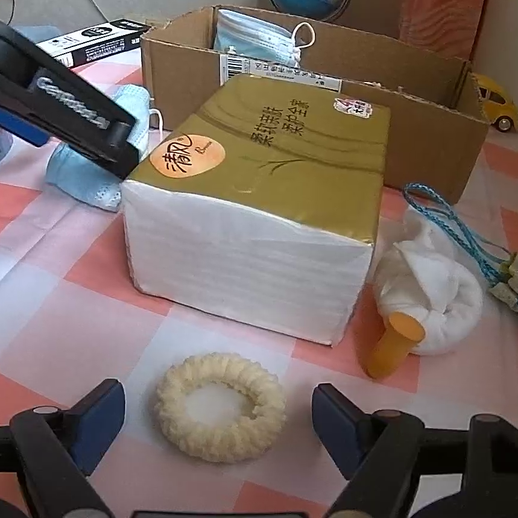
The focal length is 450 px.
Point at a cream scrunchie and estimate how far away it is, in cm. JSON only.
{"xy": [246, 438], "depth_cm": 14.6}
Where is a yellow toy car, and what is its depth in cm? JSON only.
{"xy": [501, 111], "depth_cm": 35.7}
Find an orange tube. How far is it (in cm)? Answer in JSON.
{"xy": [401, 334], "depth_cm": 15.6}
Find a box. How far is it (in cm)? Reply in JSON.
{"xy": [253, 211], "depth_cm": 15.1}
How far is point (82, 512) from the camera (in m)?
0.06
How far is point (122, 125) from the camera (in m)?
0.16
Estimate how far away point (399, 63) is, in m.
0.32
